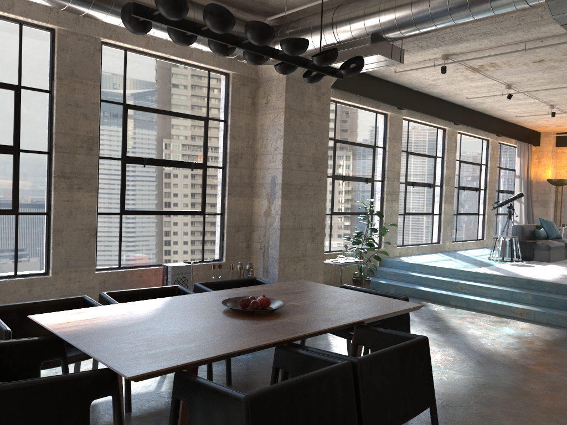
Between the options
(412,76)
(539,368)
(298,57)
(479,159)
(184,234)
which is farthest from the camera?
(479,159)

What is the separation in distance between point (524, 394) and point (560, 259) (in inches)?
271

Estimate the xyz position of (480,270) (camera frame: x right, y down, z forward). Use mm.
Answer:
(3196, 940, 7973)

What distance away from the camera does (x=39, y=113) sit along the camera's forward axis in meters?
4.97

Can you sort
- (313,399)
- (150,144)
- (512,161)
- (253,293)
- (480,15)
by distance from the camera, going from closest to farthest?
1. (313,399)
2. (253,293)
3. (480,15)
4. (150,144)
5. (512,161)

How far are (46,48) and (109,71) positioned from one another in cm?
67

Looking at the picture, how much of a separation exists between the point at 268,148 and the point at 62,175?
2677 millimetres

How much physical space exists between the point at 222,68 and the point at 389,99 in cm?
360

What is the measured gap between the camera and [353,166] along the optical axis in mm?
8586

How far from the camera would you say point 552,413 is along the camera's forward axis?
3.66m

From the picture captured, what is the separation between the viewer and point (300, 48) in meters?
3.22

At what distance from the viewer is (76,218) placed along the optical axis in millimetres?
5212

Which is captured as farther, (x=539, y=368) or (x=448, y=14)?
(x=539, y=368)

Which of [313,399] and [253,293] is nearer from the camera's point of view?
[313,399]

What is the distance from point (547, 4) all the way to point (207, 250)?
460 cm

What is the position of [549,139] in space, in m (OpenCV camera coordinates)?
(7.55, -2.08, 13.93)

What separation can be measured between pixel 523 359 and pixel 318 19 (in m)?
4.15

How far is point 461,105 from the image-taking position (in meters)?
10.7

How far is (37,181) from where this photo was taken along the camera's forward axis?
4992mm

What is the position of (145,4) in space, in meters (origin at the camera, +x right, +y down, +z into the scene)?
(-1.36, -2.05, 4.84)

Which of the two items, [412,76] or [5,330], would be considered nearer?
[5,330]

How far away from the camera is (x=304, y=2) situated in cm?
569

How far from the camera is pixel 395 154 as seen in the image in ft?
30.7
